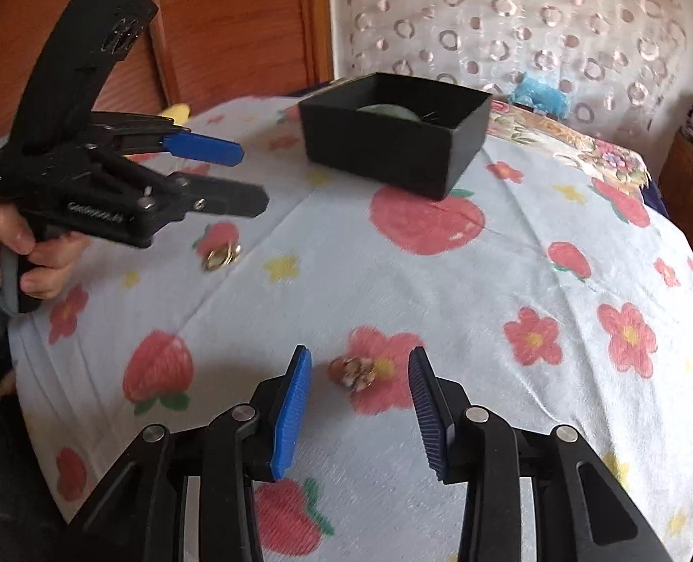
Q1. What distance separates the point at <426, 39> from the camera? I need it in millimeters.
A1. Roughly 1499 mm from the viewpoint.

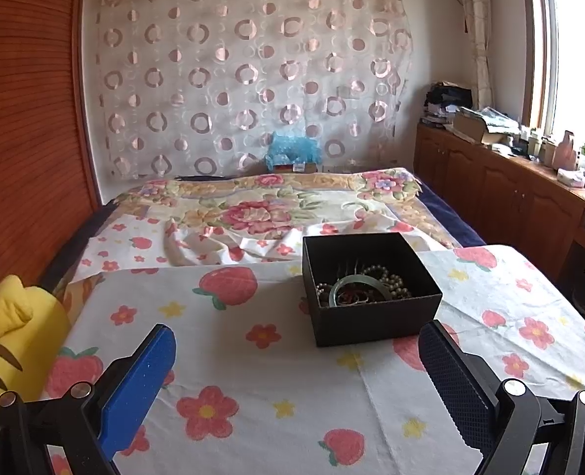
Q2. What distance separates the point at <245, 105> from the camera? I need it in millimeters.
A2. Roughly 1920 mm from the viewpoint.

